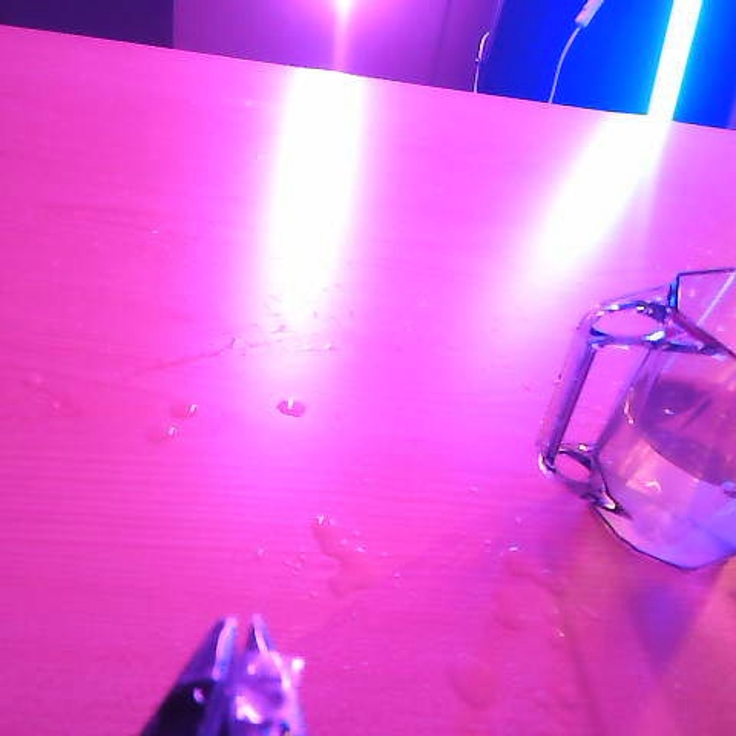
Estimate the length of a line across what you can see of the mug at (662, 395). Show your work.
Physical size ≈ 11.2 cm
Edge pixels: (662, 287), (662, 560)
Apparent size = 560 − 287 = 273 px
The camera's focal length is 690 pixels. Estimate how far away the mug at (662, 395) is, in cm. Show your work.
Depth = focal length × physical size ÷ apparent size = 690 × 11.2 ÷ 273 = 28.3 cm
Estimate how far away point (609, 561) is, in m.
0.286
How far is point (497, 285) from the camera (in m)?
0.455
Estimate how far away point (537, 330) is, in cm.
41.8
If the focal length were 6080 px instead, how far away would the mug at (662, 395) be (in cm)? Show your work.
Depth = focal length × physical size ÷ apparent size = 6080 × 11.2 ÷ 273 = 249.4 cm
